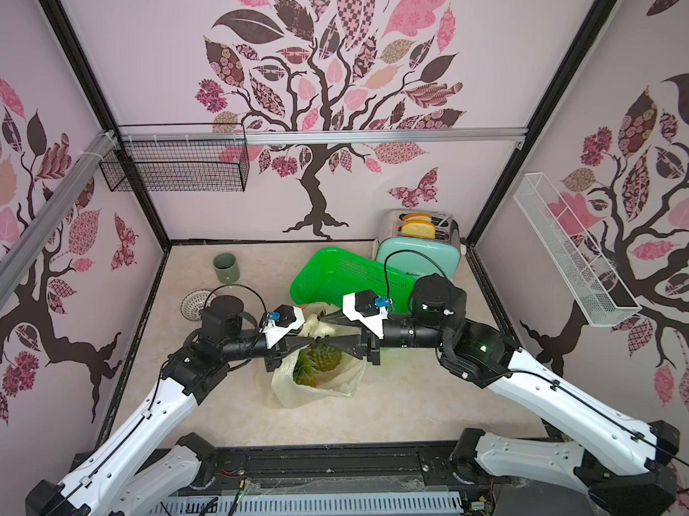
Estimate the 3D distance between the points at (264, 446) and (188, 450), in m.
0.22
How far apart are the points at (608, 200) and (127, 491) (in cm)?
109.6
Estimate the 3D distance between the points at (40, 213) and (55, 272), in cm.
13.5
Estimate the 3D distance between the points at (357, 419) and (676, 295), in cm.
68.4
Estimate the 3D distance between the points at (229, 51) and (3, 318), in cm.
75.6
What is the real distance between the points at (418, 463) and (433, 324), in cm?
47.7
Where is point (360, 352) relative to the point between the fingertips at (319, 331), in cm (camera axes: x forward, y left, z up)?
-4.6, -6.4, -2.7
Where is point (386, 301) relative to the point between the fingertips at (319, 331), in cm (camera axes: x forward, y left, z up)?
-11.1, -8.8, 6.2
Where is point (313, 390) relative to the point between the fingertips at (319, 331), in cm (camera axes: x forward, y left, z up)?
8.3, 0.9, -13.6
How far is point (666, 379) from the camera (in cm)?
60.9
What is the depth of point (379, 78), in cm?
84.3
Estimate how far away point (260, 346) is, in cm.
59.7
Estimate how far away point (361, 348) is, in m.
0.50
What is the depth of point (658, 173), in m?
0.62
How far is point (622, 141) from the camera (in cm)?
68.6
